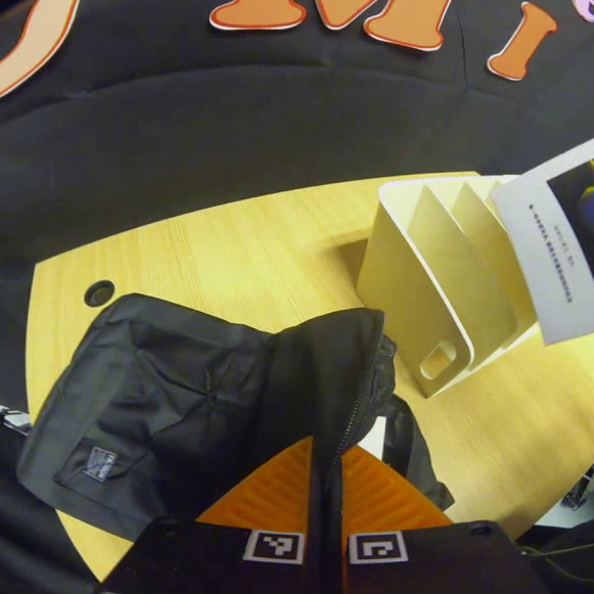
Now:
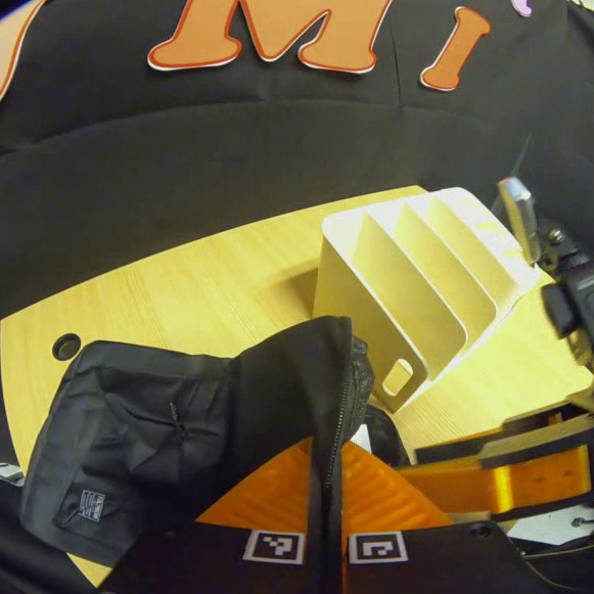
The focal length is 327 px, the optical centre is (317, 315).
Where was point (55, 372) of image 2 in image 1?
[84, 318]
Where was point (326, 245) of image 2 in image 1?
[381, 215]
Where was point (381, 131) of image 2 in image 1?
[445, 110]
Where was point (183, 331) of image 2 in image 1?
[222, 288]
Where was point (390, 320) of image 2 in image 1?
[440, 298]
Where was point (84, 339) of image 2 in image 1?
[119, 288]
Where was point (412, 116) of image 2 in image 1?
[477, 100]
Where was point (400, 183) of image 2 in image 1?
[458, 166]
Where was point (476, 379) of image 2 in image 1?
[513, 374]
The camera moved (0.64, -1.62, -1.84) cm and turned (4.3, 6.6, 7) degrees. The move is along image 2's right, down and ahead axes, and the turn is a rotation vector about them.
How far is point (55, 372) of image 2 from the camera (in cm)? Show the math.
Match in image 1: (84, 318)
Lens distortion: too large to triangulate
Depth by eye ≈ 40.3 cm
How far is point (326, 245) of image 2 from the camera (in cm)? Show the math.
Match in image 1: (381, 215)
Lens distortion: too large to triangulate
Depth by eye ≈ 41.5 cm
